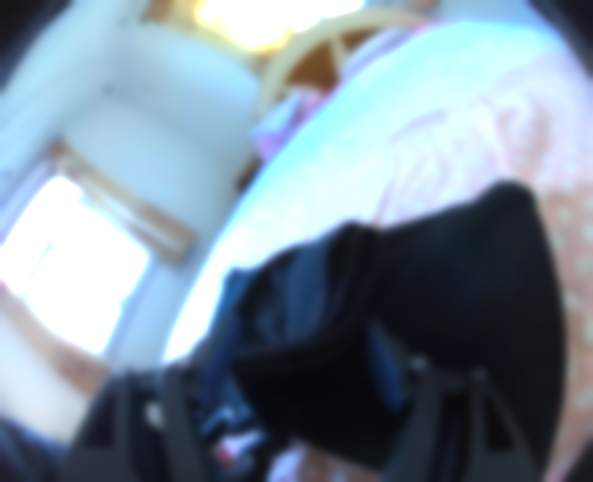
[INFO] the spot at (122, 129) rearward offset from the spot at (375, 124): 116.7 cm.
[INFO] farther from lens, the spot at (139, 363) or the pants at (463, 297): The spot at (139, 363).
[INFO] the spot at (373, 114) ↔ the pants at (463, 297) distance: 44.5 cm.
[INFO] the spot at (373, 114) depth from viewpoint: 38.7 cm.
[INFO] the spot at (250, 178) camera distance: 183.5 cm.
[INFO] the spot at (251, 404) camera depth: 9.6 cm.
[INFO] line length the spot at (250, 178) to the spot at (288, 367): 192.0 cm.
